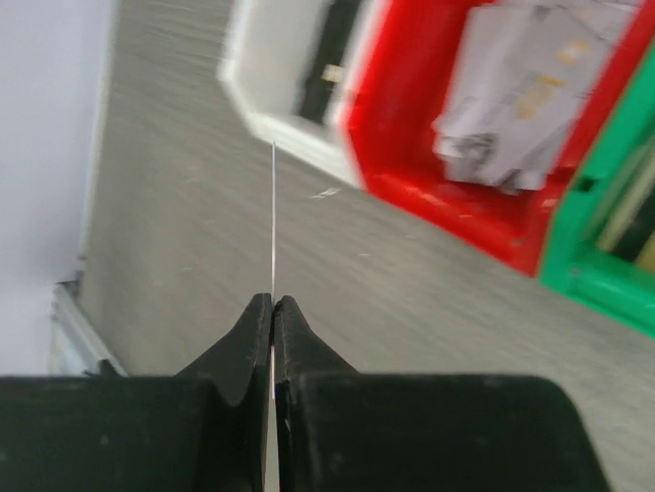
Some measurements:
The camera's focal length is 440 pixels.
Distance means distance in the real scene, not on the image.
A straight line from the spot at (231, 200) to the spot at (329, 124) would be 14.9 cm long.
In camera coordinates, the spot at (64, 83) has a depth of 62.8 cm.
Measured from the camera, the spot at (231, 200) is 44.1 cm away.
